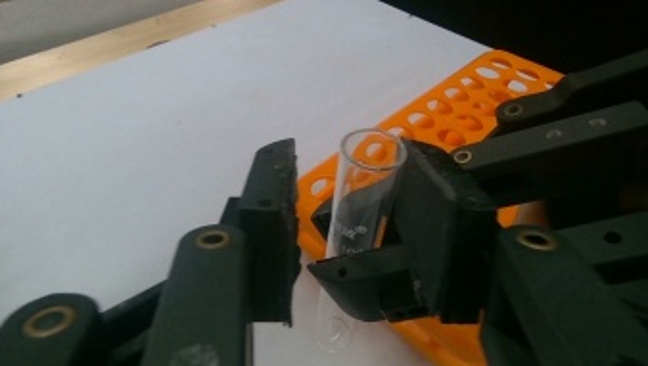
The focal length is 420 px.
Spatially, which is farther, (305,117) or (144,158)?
(305,117)

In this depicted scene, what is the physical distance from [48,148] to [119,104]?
0.066 m

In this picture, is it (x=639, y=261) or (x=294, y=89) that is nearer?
(x=639, y=261)

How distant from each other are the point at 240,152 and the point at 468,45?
28.8 cm

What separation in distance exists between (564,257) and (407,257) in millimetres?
33

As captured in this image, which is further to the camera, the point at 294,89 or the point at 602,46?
the point at 602,46

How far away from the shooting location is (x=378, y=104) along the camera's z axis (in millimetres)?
365

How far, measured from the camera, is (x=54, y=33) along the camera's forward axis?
1706 millimetres

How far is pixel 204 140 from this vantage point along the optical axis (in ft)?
1.036

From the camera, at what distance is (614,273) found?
0.077 metres

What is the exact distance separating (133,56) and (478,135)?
0.322 m

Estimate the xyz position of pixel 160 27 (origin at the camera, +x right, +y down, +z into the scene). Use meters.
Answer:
(-0.193, -0.183, 0.473)

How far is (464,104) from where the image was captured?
288mm

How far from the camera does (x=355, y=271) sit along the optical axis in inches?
4.02

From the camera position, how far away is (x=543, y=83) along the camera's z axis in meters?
0.314

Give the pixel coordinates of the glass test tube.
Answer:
[357,217]

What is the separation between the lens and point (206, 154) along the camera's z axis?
1.004ft

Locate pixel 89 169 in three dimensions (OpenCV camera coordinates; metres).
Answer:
(-0.166, -0.010, 0.285)
